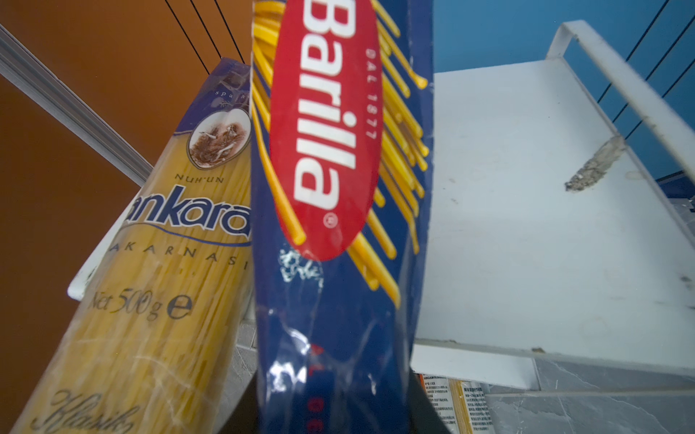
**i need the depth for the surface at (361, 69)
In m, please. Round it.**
That's 0.07 metres.

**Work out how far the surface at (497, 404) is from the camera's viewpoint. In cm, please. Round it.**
Around 34 centimetres.

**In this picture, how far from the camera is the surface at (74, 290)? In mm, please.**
127 millimetres.

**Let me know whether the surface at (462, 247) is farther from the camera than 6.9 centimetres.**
Yes

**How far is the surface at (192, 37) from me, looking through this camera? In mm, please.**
It's 370 millimetres away.

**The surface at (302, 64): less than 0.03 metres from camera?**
No

